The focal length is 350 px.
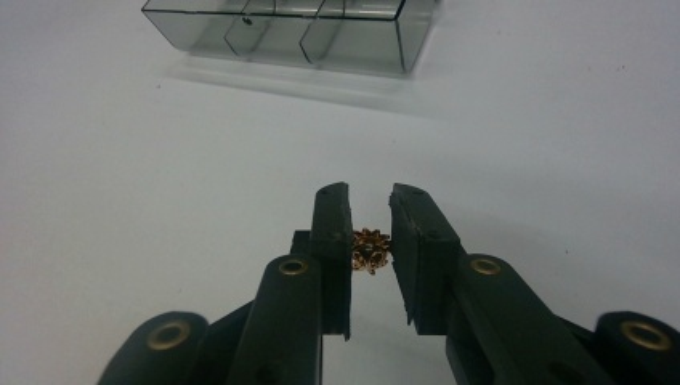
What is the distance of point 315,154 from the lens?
19.7cm

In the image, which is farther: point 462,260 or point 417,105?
point 417,105

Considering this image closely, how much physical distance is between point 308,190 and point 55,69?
12.11 inches

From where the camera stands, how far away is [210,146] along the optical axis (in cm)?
22.3

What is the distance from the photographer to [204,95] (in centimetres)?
24.7

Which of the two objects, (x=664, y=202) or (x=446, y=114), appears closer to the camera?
(x=664, y=202)

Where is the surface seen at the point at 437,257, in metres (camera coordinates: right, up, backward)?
(0.021, -0.014, -0.075)

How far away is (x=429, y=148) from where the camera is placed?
0.586 feet

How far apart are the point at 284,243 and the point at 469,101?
122 mm

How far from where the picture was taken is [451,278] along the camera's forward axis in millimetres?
74

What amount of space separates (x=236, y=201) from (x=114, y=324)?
0.090m

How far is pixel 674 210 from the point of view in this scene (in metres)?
0.136

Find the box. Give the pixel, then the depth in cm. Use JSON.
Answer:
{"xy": [297, 28], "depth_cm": 19.3}

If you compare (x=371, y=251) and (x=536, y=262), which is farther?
(x=536, y=262)

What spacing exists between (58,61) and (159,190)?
0.228 meters

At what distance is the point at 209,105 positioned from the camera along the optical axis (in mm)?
241

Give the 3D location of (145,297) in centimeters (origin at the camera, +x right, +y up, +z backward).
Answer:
(-10.4, -5.7, -18.5)

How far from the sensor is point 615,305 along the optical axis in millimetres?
128
